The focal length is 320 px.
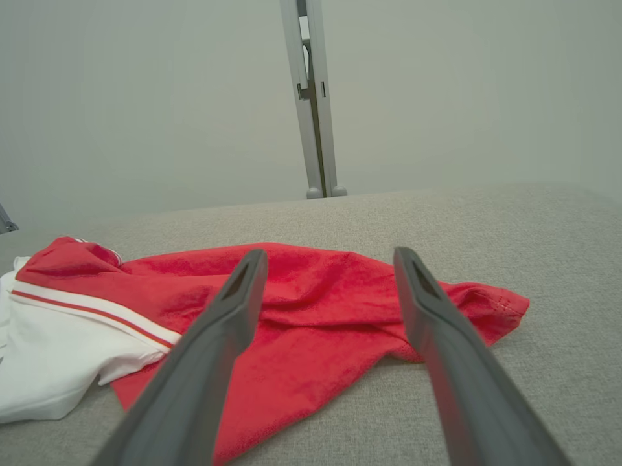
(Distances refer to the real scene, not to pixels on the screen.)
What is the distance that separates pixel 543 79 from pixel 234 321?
2.890ft

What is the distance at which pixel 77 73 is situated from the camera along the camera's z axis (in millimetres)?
783

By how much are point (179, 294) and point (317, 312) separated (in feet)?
0.381

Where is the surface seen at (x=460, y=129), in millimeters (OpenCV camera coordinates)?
(359, -248, 755)

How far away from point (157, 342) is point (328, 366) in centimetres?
13.5

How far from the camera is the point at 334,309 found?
0.260 metres

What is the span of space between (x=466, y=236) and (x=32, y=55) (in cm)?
104.8

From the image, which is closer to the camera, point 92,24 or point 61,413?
point 61,413

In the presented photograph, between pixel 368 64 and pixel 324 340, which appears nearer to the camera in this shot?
pixel 324 340

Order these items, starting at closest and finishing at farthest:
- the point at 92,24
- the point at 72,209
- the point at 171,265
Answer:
1. the point at 171,265
2. the point at 92,24
3. the point at 72,209

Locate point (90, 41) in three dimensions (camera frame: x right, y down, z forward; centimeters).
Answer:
(-51.8, -45.1, 74.5)

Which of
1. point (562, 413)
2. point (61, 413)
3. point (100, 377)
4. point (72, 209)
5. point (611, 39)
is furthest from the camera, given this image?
point (72, 209)

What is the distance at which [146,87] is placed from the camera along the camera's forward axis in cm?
78.7

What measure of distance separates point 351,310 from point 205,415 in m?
0.195

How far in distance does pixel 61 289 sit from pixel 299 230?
0.802ft

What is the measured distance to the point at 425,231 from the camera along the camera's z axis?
1.193 feet

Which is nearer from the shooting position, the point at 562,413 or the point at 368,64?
the point at 562,413

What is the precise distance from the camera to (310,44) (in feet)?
2.326

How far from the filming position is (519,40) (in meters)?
0.654

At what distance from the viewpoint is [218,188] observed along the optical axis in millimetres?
901

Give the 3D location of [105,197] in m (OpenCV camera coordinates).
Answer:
(-0.599, -0.105, 0.946)

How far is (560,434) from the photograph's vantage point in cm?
17.3

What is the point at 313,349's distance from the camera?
231mm
